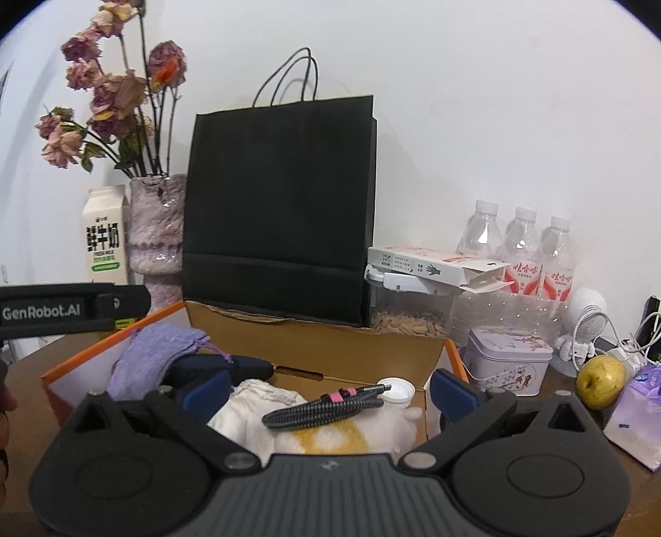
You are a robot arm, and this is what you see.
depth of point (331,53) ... 0.368 metres
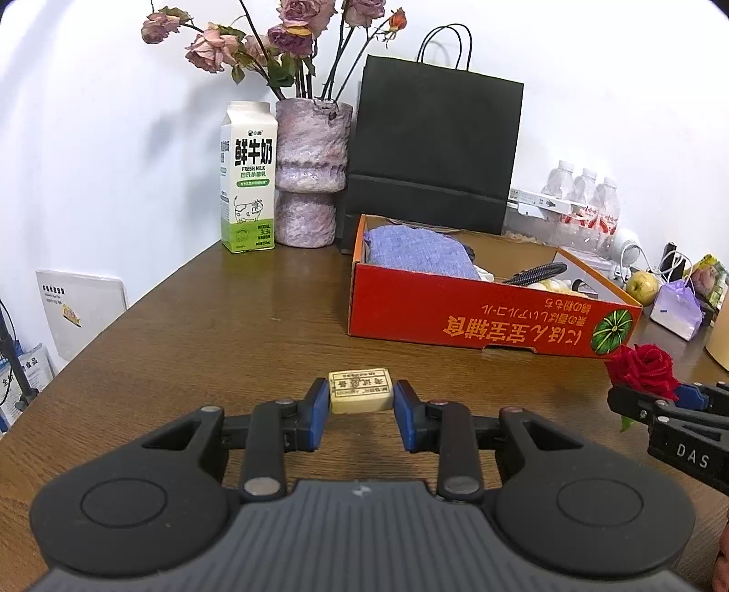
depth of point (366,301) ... 0.293 metres
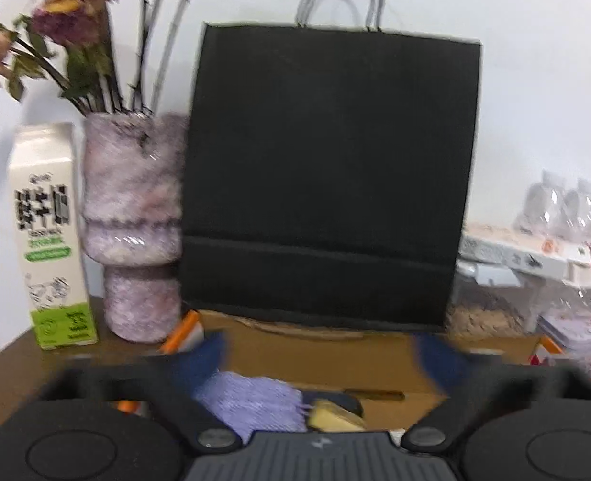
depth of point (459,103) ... 0.257 metres
